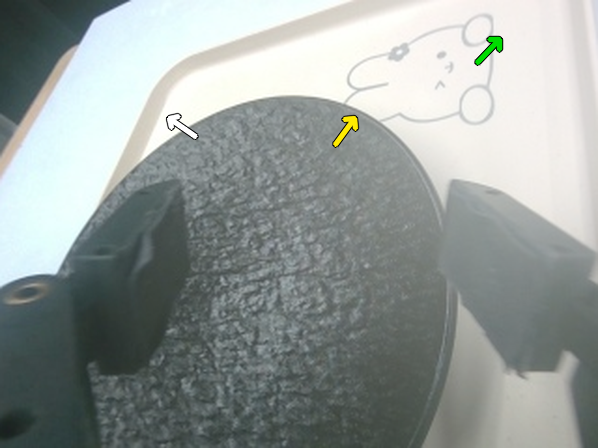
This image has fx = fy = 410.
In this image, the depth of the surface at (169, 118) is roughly twenty-nine centimetres.
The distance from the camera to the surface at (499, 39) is nineteen centimetres.
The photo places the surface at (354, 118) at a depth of seventeen centimetres.
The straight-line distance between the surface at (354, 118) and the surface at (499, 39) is eight centimetres.
